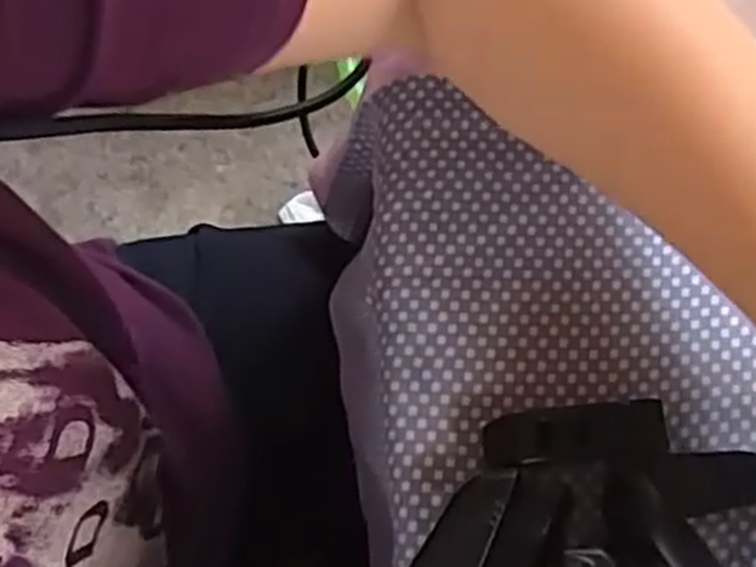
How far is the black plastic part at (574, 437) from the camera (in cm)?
28.2
